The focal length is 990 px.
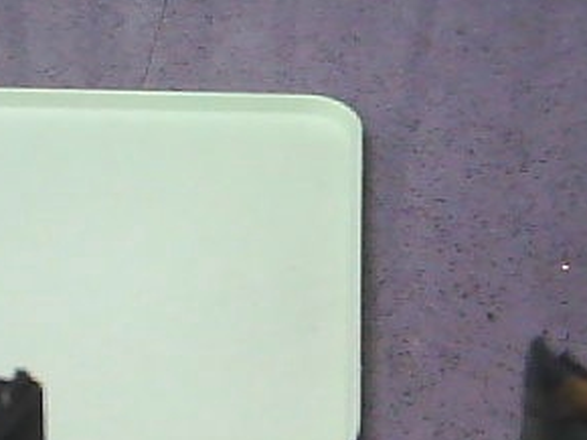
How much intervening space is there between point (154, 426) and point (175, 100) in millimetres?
227

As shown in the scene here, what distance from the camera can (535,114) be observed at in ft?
1.891

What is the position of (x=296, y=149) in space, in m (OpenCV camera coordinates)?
(0.002, -0.039, 0.545)

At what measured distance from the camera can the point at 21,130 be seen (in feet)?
1.830

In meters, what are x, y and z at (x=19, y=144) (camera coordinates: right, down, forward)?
(-0.152, -0.042, 0.547)

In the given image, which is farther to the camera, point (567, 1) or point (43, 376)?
point (567, 1)

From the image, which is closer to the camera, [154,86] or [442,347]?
[442,347]

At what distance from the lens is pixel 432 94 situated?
1.952 feet

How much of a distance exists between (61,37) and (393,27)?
8.69 inches

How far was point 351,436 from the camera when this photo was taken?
38.9 cm

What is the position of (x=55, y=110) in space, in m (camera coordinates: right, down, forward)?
(-0.139, -0.064, 0.575)

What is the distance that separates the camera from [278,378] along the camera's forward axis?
423mm

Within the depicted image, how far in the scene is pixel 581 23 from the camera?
0.656 meters

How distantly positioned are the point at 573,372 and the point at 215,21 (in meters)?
0.582

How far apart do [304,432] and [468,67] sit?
0.977ft

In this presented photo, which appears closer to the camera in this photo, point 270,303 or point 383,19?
point 270,303

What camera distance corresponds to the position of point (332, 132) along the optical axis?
0.557m

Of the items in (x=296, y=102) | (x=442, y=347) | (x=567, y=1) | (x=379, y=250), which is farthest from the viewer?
(x=567, y=1)

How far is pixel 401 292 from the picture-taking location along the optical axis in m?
0.465

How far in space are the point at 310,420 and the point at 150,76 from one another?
0.284 m

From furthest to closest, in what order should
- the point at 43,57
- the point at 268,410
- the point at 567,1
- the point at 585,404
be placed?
the point at 567,1 > the point at 43,57 > the point at 268,410 > the point at 585,404

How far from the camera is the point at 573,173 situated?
53.4cm

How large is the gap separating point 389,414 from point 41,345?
153 millimetres
